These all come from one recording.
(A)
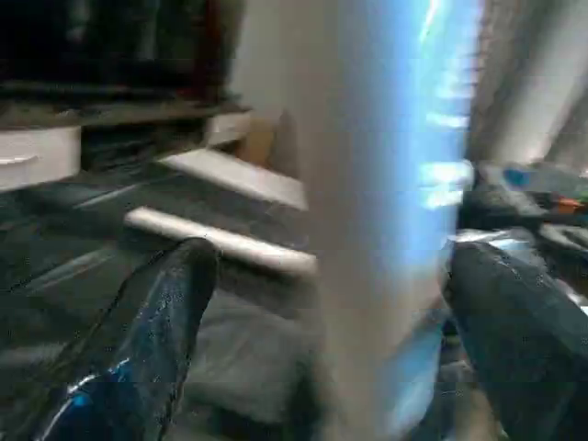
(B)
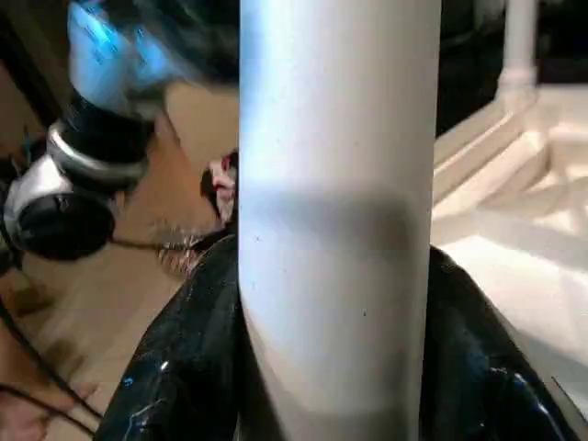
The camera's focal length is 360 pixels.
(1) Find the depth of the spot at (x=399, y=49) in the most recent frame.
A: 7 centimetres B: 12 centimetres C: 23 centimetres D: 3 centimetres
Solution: A: 7 centimetres
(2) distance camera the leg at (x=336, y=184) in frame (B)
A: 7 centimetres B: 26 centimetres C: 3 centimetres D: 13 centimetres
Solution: A: 7 centimetres
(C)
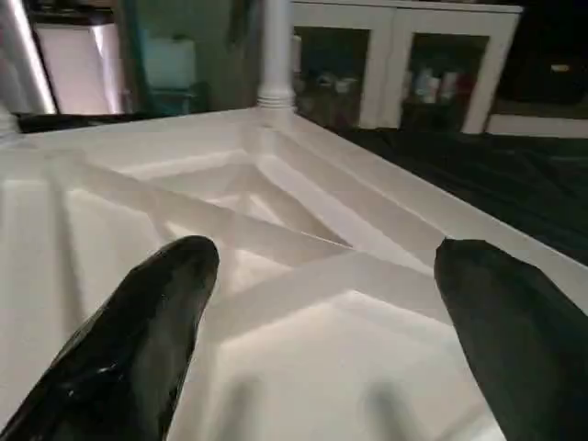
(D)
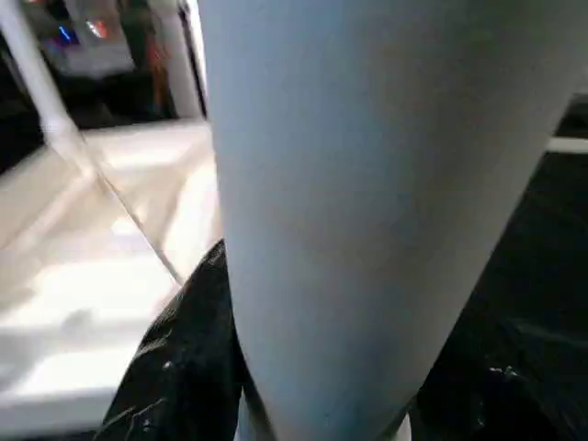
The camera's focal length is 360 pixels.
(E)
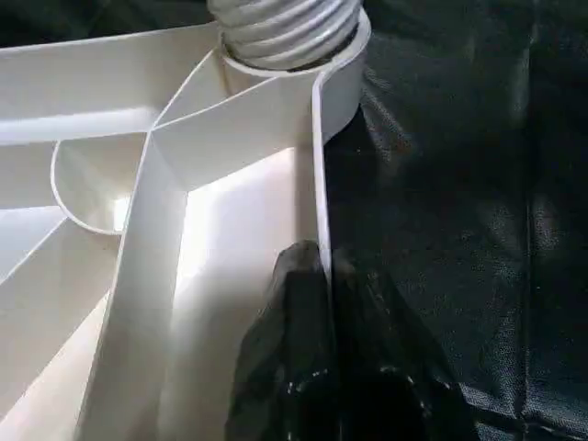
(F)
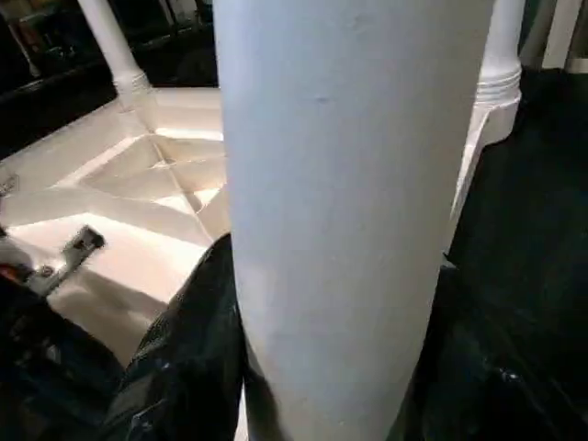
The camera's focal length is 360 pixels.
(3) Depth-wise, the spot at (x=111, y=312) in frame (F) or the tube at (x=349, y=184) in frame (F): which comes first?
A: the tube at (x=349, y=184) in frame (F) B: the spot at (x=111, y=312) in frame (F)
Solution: A: the tube at (x=349, y=184) in frame (F)
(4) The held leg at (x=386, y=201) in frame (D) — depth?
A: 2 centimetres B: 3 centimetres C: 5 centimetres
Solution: C: 5 centimetres
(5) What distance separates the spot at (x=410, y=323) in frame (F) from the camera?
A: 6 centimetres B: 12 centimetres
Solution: A: 6 centimetres
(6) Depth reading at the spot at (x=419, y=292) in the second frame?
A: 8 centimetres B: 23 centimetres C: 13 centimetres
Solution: A: 8 centimetres
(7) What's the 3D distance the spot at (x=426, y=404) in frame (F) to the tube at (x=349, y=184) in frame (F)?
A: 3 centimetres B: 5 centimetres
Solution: B: 5 centimetres
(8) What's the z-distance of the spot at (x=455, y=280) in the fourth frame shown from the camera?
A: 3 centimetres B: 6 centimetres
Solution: B: 6 centimetres
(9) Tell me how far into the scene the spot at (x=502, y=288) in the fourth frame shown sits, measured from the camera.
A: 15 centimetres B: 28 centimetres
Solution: B: 28 centimetres
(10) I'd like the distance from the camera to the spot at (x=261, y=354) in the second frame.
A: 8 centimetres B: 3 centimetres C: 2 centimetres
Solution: A: 8 centimetres
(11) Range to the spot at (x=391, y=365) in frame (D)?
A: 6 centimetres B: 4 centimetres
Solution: A: 6 centimetres
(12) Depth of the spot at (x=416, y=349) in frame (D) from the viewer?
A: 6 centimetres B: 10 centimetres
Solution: A: 6 centimetres
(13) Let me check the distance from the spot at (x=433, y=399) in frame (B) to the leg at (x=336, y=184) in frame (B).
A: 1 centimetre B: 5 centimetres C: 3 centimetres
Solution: B: 5 centimetres
